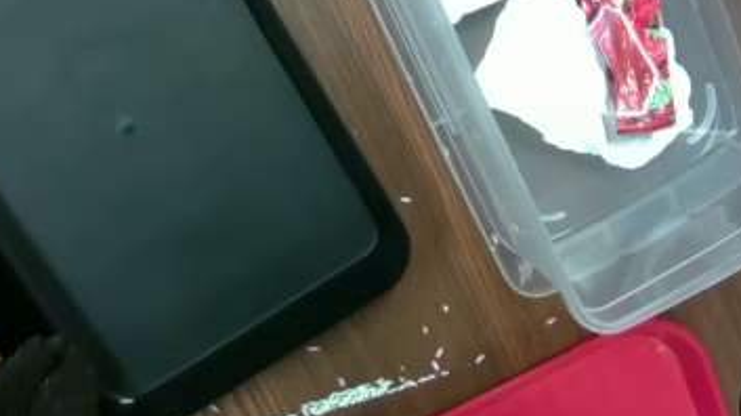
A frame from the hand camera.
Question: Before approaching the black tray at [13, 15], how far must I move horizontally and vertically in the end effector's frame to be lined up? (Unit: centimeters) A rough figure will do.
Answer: Shift 20 centimeters to the left and 2 centimeters down.

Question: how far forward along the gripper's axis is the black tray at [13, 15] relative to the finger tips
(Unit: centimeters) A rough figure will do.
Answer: It's 25 centimeters.

